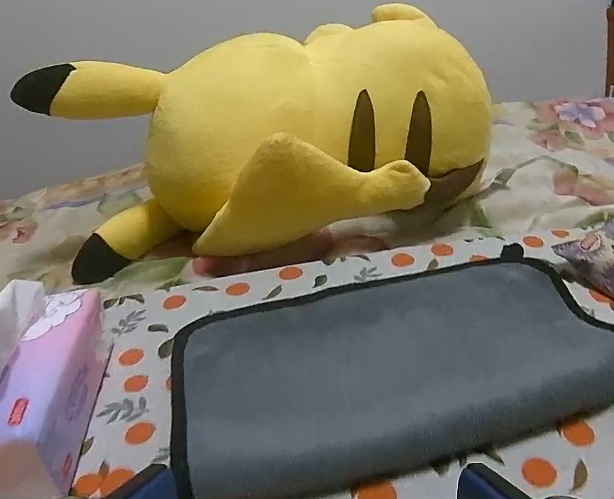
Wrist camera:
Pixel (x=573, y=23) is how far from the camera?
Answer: 1.575 meters
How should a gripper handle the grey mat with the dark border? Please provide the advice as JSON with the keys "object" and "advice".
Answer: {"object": "grey mat with dark border", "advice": "Pinch the fabric at its bound edge and lift slowly, as it is soft and will bend."}
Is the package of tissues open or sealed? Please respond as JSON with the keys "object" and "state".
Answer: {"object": "package of tissues", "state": "open"}
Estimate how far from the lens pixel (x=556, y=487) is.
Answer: 0.238 meters
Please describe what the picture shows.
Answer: The picture shows a large yellow plush character lying on floral bedding, with a grey dark-edged mat in front of it on an orange-patterned cloth and a pink package of tissues at the left.
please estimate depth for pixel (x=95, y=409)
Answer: 0.333 meters
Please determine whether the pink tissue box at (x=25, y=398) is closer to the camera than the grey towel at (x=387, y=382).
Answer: yes
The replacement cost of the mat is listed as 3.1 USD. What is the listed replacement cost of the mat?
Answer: The listed replacement cost of the mat is 3.1 USD.
